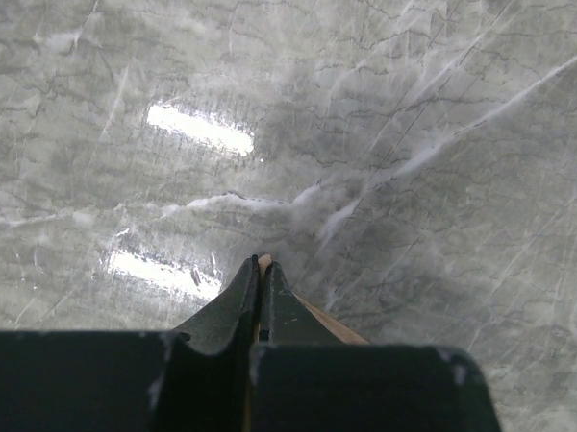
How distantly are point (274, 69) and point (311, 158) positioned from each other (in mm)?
35

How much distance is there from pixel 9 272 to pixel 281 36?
0.145 m

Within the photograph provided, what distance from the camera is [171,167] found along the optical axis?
0.145 metres

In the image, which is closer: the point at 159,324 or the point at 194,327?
the point at 194,327

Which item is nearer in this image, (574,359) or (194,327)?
(194,327)

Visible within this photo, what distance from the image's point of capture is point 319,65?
0.138 meters

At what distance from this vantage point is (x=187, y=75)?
0.138m

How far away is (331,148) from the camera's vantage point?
0.143m

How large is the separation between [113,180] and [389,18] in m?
0.119

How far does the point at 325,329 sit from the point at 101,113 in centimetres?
11.9

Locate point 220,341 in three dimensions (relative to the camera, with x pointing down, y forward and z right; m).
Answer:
(0.024, 0.072, -0.013)

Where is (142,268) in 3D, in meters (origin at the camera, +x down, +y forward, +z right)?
(0.021, 0.152, -0.060)

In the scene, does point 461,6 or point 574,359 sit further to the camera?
point 574,359

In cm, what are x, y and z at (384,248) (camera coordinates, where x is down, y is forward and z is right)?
(1.3, 15.1, 3.8)

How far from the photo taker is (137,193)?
0.147m

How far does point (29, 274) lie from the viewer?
0.153m

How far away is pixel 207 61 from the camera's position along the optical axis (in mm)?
138

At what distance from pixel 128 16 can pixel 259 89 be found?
0.053m

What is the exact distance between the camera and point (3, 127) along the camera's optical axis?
0.465ft

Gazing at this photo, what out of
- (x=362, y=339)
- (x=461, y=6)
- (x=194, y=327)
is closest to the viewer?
(x=194, y=327)

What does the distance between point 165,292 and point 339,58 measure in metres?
0.114

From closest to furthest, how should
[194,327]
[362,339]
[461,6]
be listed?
1. [194,327]
2. [461,6]
3. [362,339]

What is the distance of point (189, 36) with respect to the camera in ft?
0.446
